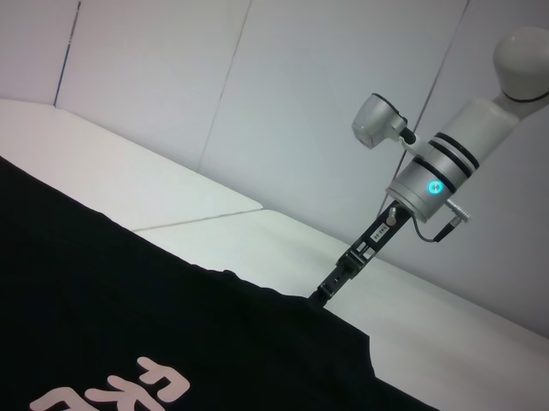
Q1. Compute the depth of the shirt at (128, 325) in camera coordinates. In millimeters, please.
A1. 424 millimetres

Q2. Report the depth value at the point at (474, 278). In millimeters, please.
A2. 814 millimetres

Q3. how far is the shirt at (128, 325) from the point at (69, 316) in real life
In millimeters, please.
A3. 46 millimetres

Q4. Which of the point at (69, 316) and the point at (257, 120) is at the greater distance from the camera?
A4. the point at (257, 120)

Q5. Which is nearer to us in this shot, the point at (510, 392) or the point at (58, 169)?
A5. the point at (510, 392)

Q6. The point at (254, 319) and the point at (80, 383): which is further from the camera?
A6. the point at (254, 319)

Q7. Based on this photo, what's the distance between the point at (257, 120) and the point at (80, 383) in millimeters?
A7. 644 millimetres

